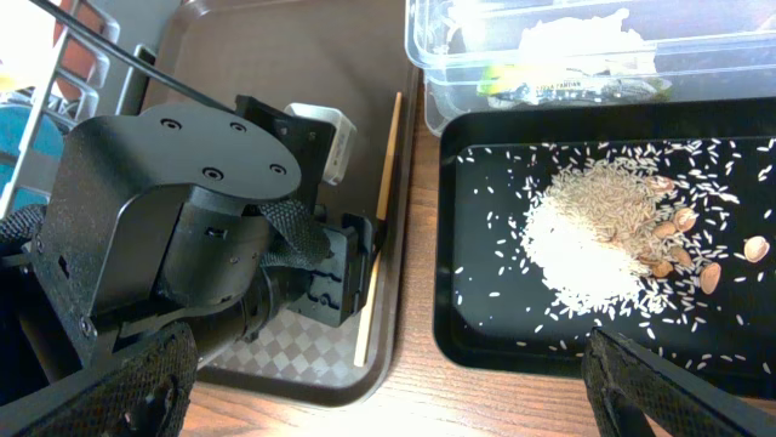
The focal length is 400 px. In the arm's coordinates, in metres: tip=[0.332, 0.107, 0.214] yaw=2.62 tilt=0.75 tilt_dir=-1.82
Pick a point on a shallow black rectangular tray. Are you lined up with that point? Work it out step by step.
Shallow black rectangular tray: at (480, 327)
Spot straight below the gripper: (456, 344)
Offset right in the image ≈ 0.018 m
Offset up in the image ≈ 0.013 m
Image right, in the arm's axes = (cos(yaw), sin(yaw)) = (cos(2.62), sin(2.62)) = (-0.867, 0.498)
Image up, in the arm's axes = (-sin(yaw), cos(yaw)) = (-0.498, -0.867)
Move = offset right * image right + offset up * image up = 0.018 * (-0.867, 0.498) + 0.013 * (-0.498, -0.867) = (-0.022, -0.002) m
Target = tip + move = (0.332, 0.107) + (-0.022, -0.002) = (0.310, 0.105) m
Length of the move = sqrt((-0.022)^2 + (-0.002)^2) = 0.022 m
Lined up (within 0.02 m)? 0.022 >= 0.02, so no
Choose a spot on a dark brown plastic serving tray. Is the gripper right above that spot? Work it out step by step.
Dark brown plastic serving tray: at (311, 52)
Spot straight below the gripper: (456, 344)
Offset right in the image ≈ -0.134 m
Offset up in the image ≈ 0.282 m
Image right, in the arm's axes = (cos(yaw), sin(yaw)) = (cos(2.62), sin(2.62)) = (-0.867, 0.498)
Image up, in the arm's axes = (-sin(yaw), cos(yaw)) = (-0.498, -0.867)
Move = offset right * image right + offset up * image up = -0.134 * (-0.867, 0.498) + 0.282 * (-0.498, -0.867) = (-0.024, -0.311) m
Target = tip + move = (0.332, 0.107) + (-0.024, -0.311) = (0.308, -0.204) m
Length of the move = sqrt((-0.024)^2 + (-0.311)^2) = 0.312 m
Lined up (within 0.02 m)? 0.312 >= 0.02, so no
